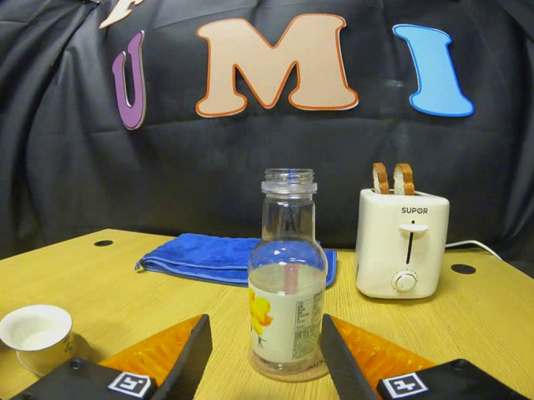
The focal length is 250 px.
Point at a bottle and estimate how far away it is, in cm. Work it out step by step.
Position in the image: (287, 265)
Edges: (248, 274), (326, 275)
Apparent size = sqrt((326 - 248)^2 + (275 - 274)^2) = 78 px
True size: about 5.2 cm
Distance = focal length * true size / apparent size = 250 * 5.2 / 78 = 16.7 cm
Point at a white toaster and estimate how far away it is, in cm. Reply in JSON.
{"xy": [402, 220], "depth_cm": 27.9}
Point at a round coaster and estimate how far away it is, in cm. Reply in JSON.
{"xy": [315, 372], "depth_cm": 17.8}
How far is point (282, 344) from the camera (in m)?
0.163
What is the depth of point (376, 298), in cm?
31.8
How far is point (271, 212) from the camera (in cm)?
16.4
